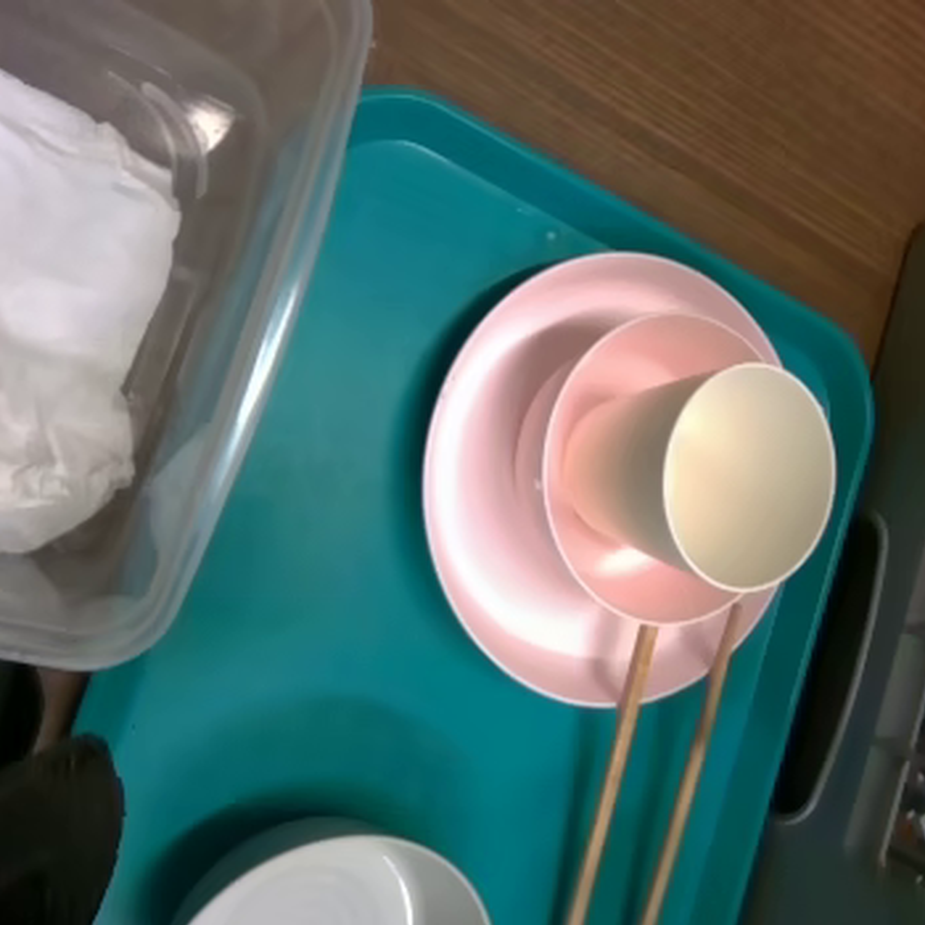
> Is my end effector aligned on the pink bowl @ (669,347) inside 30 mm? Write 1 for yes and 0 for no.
0
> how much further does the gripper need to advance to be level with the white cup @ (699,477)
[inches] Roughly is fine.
Still 7 in.
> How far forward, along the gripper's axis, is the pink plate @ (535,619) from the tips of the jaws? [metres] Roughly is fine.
Roughly 0.22 m.
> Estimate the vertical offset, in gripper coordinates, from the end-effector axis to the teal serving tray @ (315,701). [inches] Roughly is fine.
The up/down move of the end effector in its own frame that lines it up with the teal serving tray @ (315,701) is 6 in down.
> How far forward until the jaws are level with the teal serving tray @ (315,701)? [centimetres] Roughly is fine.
18 cm ahead.
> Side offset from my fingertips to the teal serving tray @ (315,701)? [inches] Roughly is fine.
3 in left to line up with the teal serving tray @ (315,701).
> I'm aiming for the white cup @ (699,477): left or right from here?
That's right.
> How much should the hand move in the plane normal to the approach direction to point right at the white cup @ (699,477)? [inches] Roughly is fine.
The alignment correction needed for the white cup @ (699,477) in the gripper frame is 2 in right and 2 in down.
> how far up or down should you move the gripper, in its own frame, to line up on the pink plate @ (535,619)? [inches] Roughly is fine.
For the arm to point straight at the pink plate @ (535,619), its up/down shift in gripper coordinates is 5 in down.
